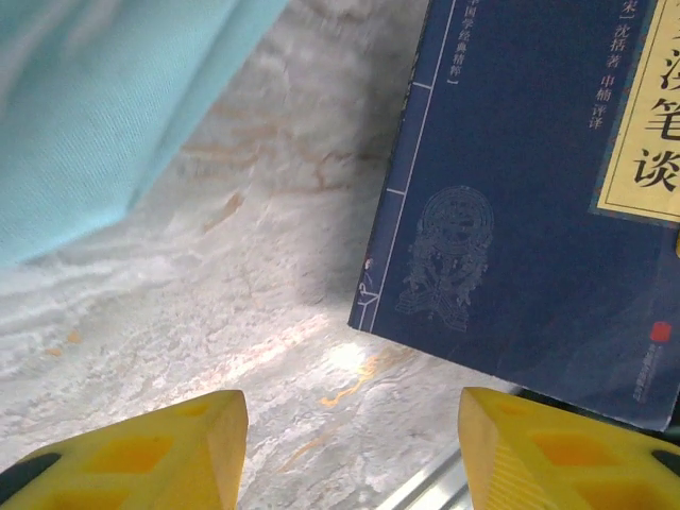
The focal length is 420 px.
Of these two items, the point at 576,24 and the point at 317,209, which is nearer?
the point at 576,24

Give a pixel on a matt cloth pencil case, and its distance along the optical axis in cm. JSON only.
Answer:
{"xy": [96, 107], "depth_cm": 10.0}

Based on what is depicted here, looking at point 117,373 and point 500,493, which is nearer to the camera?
point 500,493

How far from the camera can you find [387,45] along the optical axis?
9.06 inches

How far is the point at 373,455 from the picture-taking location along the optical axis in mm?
247

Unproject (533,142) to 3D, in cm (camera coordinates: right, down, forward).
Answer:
(7.0, -4.0, 14.8)

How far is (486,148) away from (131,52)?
4.69 inches

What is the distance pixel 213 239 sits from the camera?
187mm

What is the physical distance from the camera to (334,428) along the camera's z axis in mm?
230

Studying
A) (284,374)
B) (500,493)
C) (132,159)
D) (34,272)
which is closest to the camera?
(500,493)

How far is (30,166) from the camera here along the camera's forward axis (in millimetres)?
96

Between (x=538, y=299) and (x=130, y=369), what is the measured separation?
163 mm

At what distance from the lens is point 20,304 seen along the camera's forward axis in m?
0.151

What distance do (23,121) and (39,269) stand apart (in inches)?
3.03

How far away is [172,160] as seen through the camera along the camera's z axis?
176mm

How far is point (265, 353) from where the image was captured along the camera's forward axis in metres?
0.205

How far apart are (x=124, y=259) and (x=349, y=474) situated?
170 millimetres

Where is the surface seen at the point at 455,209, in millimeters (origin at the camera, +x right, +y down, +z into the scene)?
(45, -17, 159)
